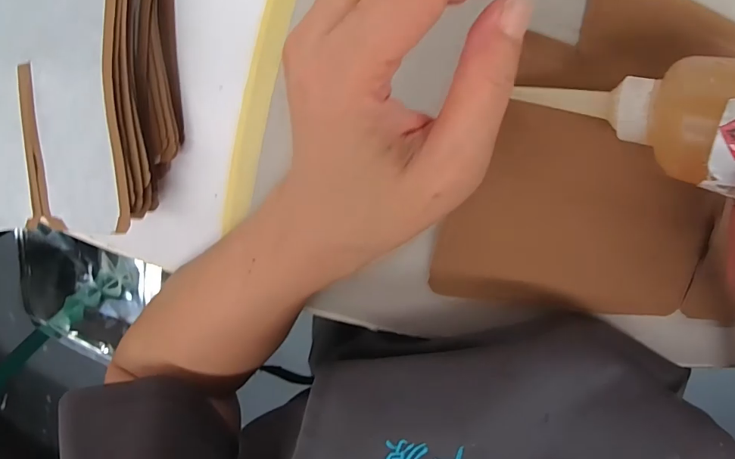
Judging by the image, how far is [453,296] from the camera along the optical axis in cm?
25.8

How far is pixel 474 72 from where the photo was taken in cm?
12.6

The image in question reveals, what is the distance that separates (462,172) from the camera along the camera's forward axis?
0.136 metres

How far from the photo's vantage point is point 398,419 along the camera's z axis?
18.9 centimetres

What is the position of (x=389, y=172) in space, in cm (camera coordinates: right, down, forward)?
(0.6, -1.7, 13.8)

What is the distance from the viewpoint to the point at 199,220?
262 millimetres

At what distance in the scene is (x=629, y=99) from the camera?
17.0 centimetres

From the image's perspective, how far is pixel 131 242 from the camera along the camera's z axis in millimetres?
273

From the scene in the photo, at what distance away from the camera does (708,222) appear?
0.237 metres

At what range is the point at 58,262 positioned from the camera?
22.28 inches

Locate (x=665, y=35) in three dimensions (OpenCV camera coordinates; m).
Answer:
(0.160, -0.104, 0.199)
